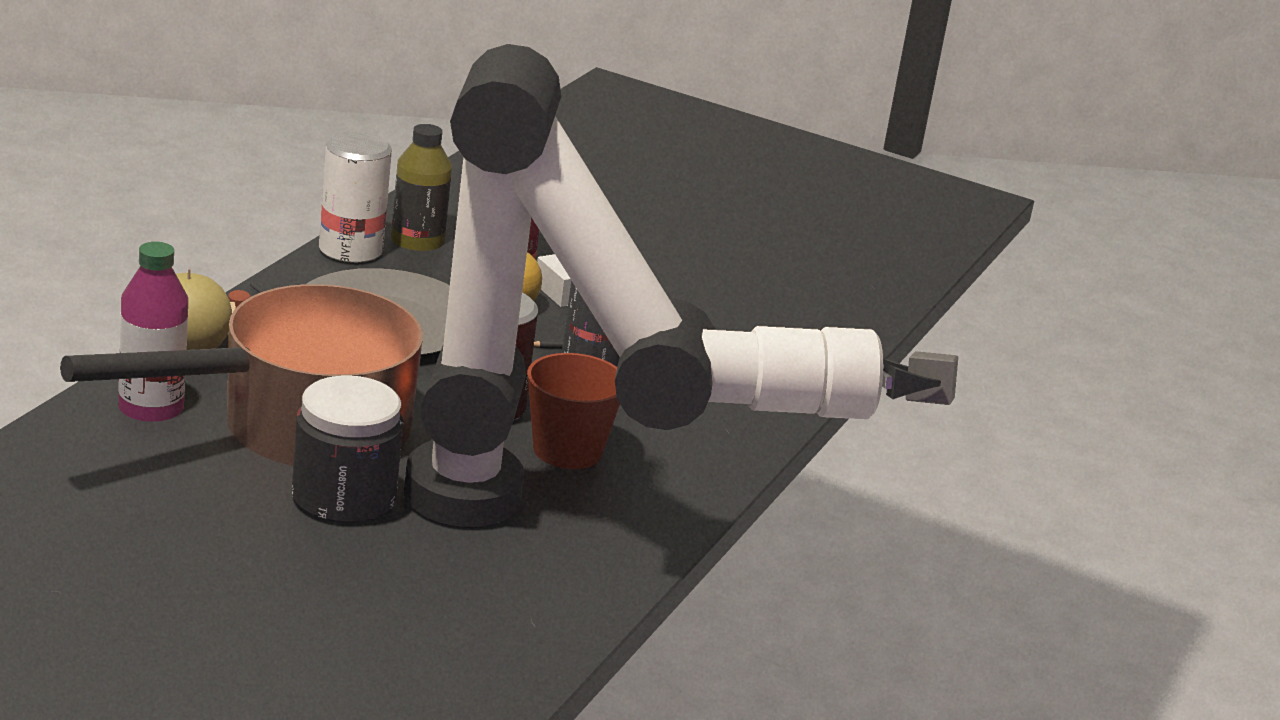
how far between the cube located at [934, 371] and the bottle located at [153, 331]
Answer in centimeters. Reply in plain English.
67 cm or so.

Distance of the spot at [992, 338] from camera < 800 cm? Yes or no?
yes

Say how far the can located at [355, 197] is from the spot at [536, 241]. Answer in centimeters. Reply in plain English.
My estimate is 20 cm.

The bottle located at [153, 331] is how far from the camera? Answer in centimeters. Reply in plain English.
It's roughly 203 cm from the lens.

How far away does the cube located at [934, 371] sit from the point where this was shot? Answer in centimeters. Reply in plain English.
It's roughly 191 cm from the lens.

